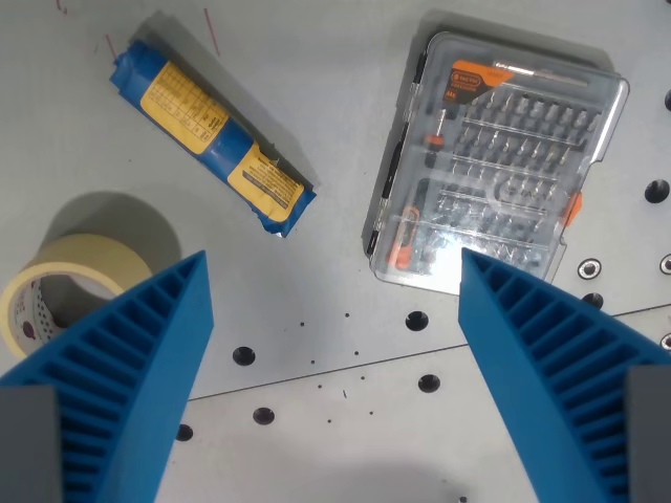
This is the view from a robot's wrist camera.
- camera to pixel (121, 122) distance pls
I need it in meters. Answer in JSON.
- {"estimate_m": 0.428}
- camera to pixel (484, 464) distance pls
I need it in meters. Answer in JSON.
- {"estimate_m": 0.559}
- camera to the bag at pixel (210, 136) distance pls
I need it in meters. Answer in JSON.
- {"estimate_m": 0.404}
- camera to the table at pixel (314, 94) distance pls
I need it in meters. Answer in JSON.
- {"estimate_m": 0.423}
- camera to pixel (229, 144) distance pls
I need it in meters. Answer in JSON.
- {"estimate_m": 0.407}
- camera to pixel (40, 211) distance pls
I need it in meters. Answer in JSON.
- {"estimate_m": 0.453}
